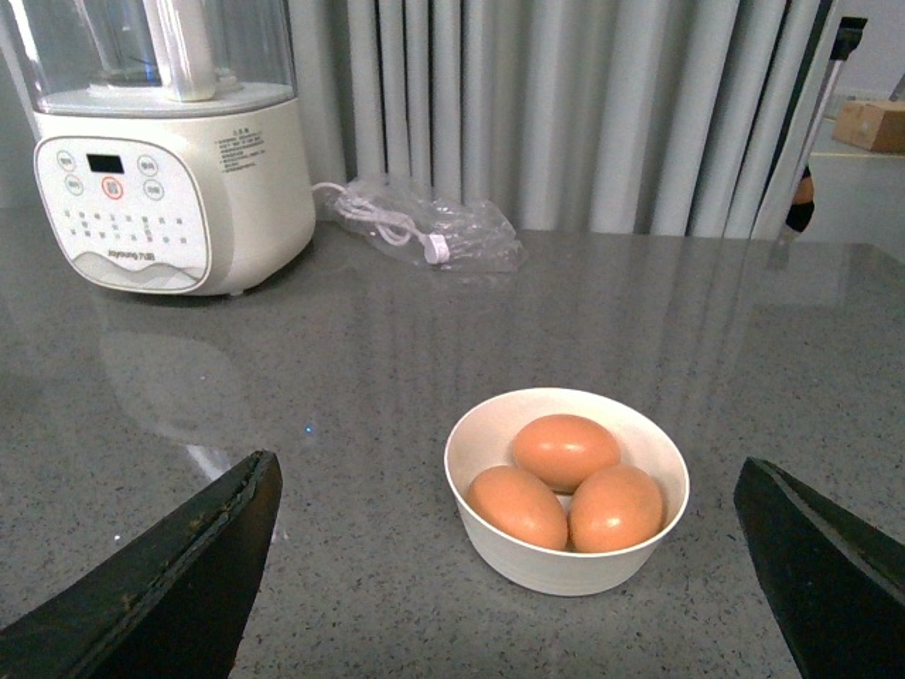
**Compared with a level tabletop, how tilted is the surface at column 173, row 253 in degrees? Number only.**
90

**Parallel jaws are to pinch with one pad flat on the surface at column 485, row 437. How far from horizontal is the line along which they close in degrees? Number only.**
23

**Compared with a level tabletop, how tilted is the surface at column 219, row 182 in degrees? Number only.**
86

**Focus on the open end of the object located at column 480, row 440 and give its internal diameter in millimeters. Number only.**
107

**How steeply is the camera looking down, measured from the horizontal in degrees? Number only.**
29

